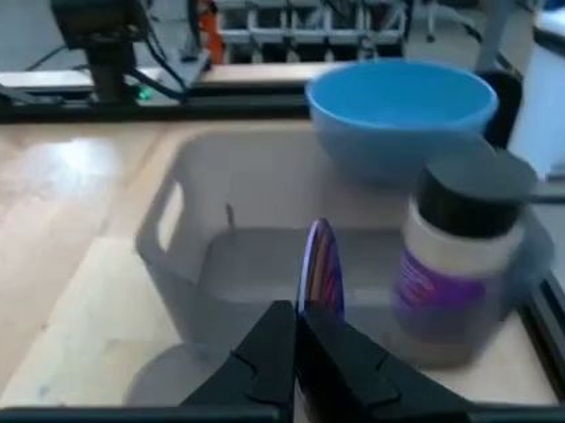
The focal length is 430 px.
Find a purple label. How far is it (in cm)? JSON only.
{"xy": [427, 288], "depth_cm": 20.2}
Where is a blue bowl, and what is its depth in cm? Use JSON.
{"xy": [400, 111], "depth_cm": 40.2}
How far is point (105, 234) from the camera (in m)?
0.35
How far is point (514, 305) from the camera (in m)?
0.20
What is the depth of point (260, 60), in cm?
202.2
